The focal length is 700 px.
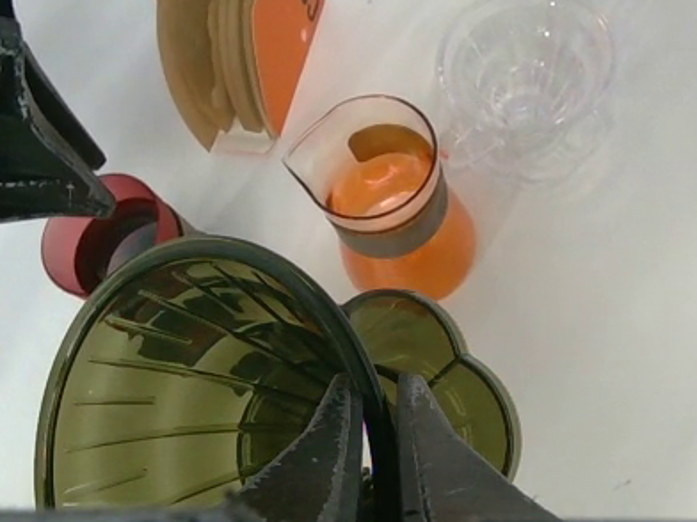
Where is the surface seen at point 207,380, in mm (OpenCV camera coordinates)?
(-39, 33, 193)

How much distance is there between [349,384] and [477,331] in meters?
0.321

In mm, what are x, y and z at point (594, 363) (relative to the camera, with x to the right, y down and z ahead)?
(150, 62, 412)

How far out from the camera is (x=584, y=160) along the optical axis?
0.462 m

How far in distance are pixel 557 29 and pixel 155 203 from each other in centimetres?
30.8

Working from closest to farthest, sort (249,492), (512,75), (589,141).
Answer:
(249,492) → (589,141) → (512,75)

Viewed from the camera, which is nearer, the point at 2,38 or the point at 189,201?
the point at 2,38

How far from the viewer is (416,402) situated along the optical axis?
0.390 ft

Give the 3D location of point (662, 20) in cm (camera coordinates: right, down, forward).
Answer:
(22.0, -16.9, 48.4)

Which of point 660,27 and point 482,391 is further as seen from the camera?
point 660,27

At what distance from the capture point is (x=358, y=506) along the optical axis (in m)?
0.080

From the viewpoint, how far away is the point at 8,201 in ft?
1.150

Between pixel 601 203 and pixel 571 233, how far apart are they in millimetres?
29

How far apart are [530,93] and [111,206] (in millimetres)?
289

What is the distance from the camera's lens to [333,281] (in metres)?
0.477

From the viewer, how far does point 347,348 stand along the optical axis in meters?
0.133

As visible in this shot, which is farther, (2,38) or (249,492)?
(2,38)

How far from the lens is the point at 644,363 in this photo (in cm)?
40.4

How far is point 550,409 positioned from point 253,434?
0.856 ft

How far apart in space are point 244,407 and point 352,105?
0.706 ft

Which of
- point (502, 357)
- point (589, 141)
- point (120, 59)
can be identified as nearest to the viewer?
point (502, 357)

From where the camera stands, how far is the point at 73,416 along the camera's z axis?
178mm

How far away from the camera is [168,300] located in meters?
0.175
